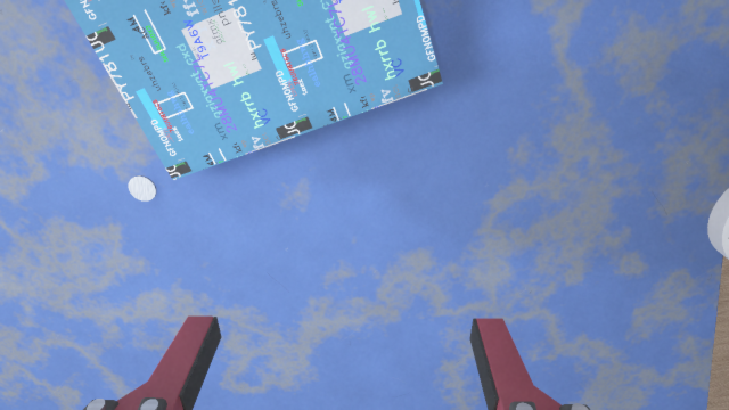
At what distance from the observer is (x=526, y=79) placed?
0.316 m

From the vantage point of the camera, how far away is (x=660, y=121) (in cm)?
32.7

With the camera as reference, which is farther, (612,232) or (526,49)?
(612,232)

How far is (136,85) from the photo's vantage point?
11.75 inches

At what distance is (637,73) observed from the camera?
1.025ft

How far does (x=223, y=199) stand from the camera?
36.8 centimetres

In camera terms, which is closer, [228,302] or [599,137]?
[599,137]

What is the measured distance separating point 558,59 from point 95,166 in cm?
37.0

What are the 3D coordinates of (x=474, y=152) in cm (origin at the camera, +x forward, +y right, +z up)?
(34.2, 8.6, 4.2)

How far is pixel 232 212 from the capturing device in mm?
373

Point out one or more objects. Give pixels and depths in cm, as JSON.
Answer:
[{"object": "coin", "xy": [142, 188], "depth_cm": 36.3}, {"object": "book", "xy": [254, 67], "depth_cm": 29.1}]

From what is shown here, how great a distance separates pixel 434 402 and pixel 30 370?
43.4cm

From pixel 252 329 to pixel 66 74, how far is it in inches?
10.58

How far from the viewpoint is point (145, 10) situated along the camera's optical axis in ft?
0.909

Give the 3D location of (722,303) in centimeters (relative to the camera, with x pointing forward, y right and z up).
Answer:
(129.2, 106.3, -29.2)

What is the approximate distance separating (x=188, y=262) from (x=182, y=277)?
0.73 inches

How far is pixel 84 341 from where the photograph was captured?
1.457 ft

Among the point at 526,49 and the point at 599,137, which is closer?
the point at 526,49
